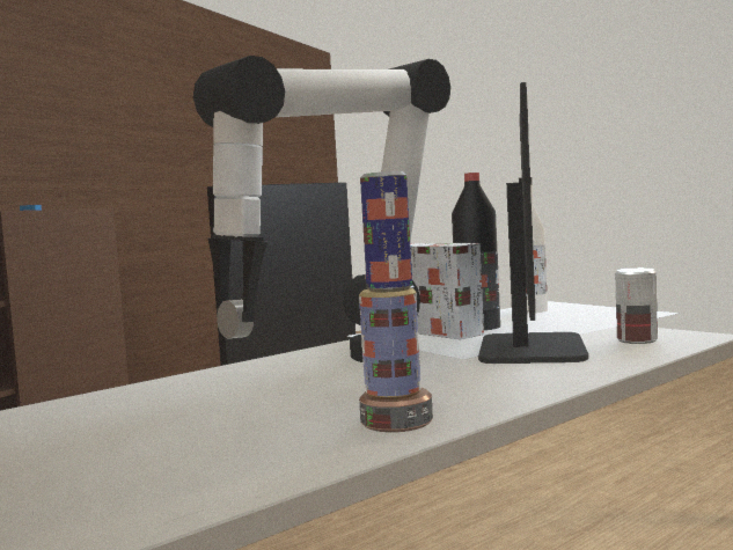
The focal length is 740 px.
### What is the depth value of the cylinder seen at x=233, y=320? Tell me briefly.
I'd say 104 cm.

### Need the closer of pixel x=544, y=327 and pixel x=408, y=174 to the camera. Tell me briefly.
Pixel x=408, y=174 is in front.

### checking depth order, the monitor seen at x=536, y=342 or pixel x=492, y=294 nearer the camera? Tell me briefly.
The monitor seen at x=536, y=342 is in front.

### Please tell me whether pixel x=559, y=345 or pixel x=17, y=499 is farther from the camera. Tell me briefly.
pixel x=559, y=345

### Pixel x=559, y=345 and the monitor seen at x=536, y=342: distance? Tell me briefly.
5 cm

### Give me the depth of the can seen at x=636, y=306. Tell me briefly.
123 cm or so.

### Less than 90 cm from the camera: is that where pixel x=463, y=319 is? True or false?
False.

